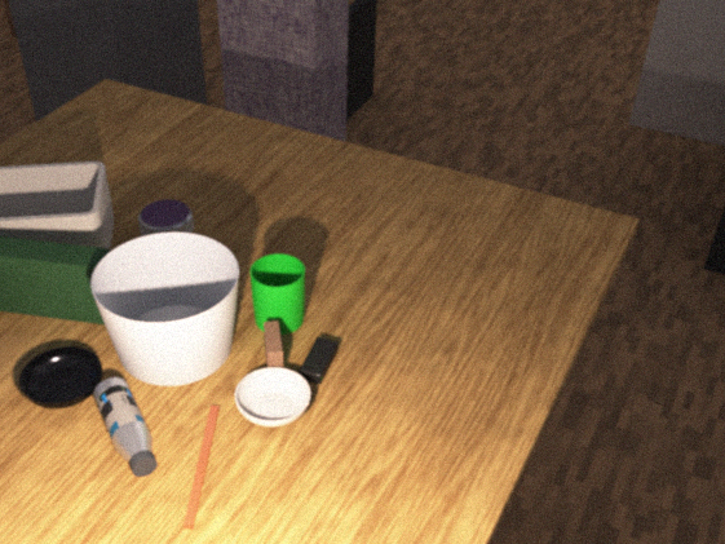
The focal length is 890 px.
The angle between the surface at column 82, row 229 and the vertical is 0 deg.
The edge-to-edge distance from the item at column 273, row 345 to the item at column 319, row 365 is 2 centimeters.
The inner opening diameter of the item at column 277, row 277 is 7 centimeters.
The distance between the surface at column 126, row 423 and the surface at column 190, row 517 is 14 centimeters.
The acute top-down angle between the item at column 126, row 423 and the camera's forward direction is 30 deg.
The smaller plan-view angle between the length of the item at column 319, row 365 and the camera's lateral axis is 72 deg.
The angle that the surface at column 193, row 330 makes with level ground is 83 deg.
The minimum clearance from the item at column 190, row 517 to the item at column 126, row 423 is 4 centimeters.
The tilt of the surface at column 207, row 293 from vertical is 8 deg.
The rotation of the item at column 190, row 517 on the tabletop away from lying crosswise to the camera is 88 deg.
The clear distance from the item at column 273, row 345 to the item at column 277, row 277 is 2 centimeters.
